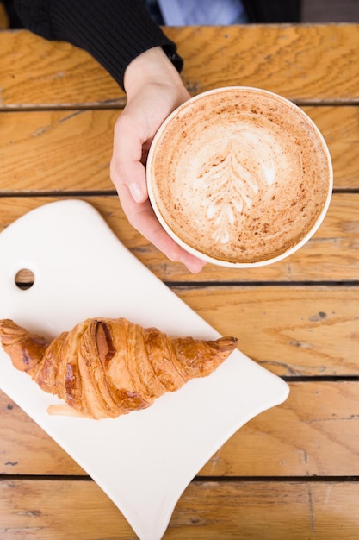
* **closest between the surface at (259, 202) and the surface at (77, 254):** the surface at (259, 202)
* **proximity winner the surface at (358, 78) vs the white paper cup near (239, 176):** the white paper cup near (239, 176)
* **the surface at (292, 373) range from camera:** 46.6 cm
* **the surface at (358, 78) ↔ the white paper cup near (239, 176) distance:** 14.4 cm
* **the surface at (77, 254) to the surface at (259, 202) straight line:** 13.5 cm
